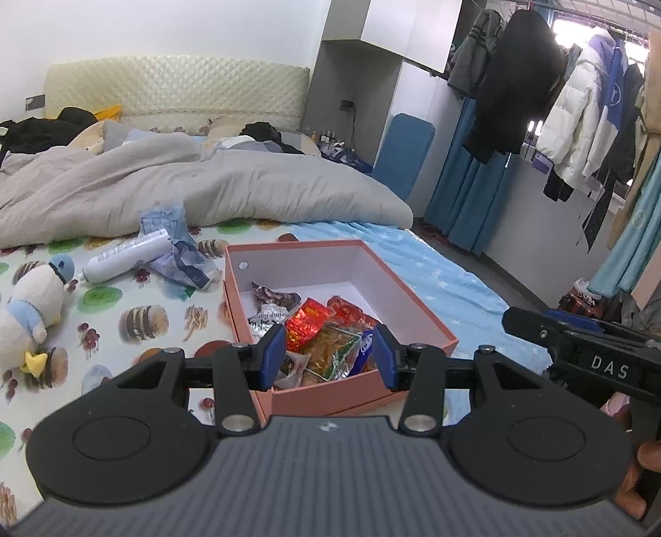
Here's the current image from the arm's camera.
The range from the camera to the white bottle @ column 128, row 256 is fifty-six centimetres.
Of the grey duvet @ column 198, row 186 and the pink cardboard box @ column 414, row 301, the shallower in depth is the pink cardboard box.
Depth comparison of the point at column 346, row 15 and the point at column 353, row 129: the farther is the point at column 353, row 129.
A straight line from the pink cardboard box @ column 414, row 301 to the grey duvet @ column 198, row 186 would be sixty-four centimetres long.
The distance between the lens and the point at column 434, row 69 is one hundred eighty centimetres.
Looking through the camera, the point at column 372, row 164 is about two hundred ten centimetres away.
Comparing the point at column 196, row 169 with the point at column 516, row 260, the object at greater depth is the point at column 516, row 260.
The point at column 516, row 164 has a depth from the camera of one hundred ninety-seven centimetres.
